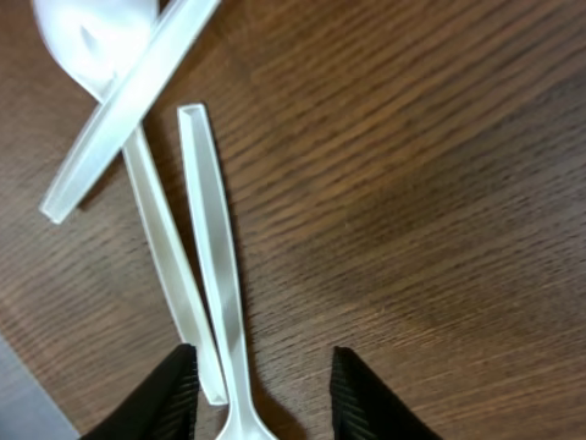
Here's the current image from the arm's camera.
distance from the spot at pixel (50, 335) to the spot at pixel (214, 352)?
a) 7 cm
b) 12 cm
c) 4 cm
d) 21 cm

a

Let me know the depth of the spot at pixel (321, 150).
a) 11 cm
b) 5 cm
c) 2 cm

a

depth of the spot at pixel (79, 92)
a) 11 cm
b) 40 cm
c) 76 cm
d) 21 cm

a

What distance is the spot at pixel (460, 75) from the camera at?
a) 5 cm
b) 22 cm
c) 48 cm
d) 10 cm

d

